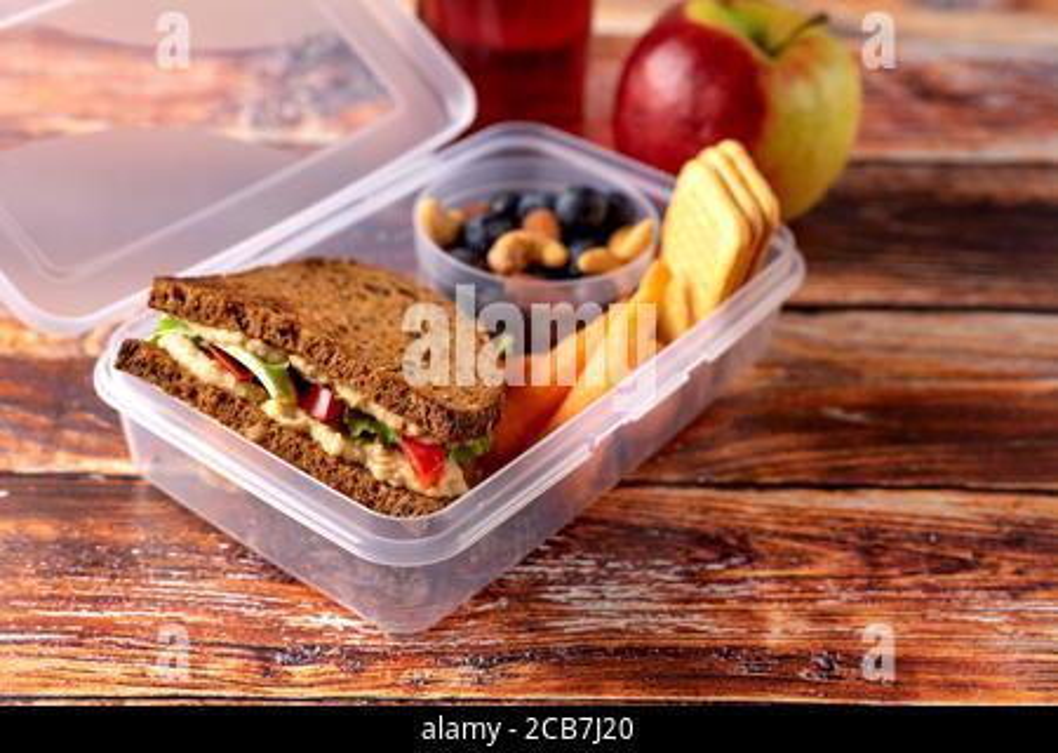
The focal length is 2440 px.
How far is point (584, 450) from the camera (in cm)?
74.8
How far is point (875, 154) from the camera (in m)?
0.987
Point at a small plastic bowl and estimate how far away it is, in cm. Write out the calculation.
Pixel: (527, 182)
Endpoints: (417, 222), (657, 250)
Apparent size = √((657 - 417)² + (250 - 222)²) = 242 px
Real size ≈ 8.7 cm
Depth = focal length · real size / apparent size = 2440 · 8.7 / 242 = 87.7 cm
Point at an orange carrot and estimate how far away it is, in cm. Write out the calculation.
Pixel: (560, 375)
Endpoints: (487, 464), (664, 264)
Apparent size = √((664 - 487)² + (464 - 264)²) = 267 px
Real size ≈ 8.4 cm
Depth = focal length · real size / apparent size = 2440 · 8.4 / 267 = 76.8 cm
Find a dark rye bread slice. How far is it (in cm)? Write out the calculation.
Pixel: (339, 335)
Endpoints: (161, 278), (499, 405)
Apparent size = √((499 - 161)² + (405 - 278)²) = 361 px
Real size ≈ 10.9 cm
Depth = focal length · real size / apparent size = 2440 · 10.9 / 361 = 73.7 cm
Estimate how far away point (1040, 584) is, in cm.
75.7
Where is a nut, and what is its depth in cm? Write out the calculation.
Pixel: (525, 252)
Endpoints: (490, 255), (567, 250)
Apparent size = √((567 - 490)² + (255 - 250)²) = 77 px
Real size ≈ 2.6 cm
Depth = focal length · real size / apparent size = 2440 · 2.6 / 77 = 82.4 cm
